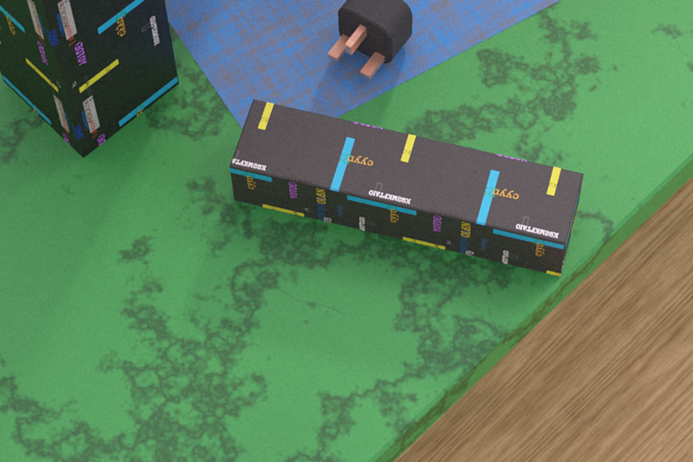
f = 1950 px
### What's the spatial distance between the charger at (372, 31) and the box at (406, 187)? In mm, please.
About 108 millimetres.

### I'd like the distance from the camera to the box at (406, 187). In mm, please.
1029 millimetres.

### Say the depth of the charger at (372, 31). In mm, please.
It's roughly 1089 millimetres from the lens.

